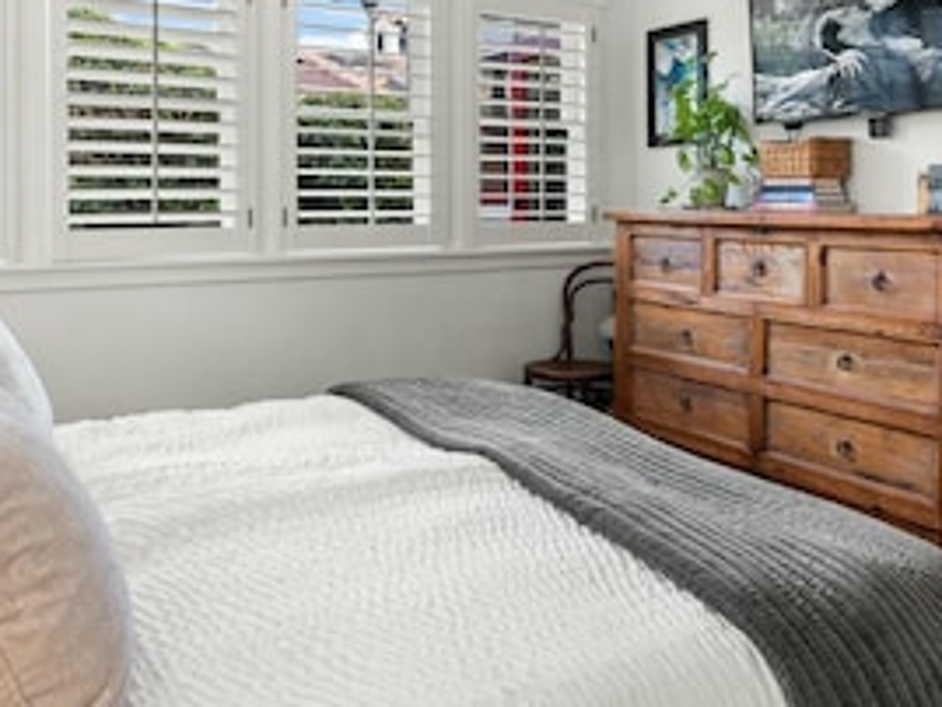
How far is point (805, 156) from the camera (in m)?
3.551
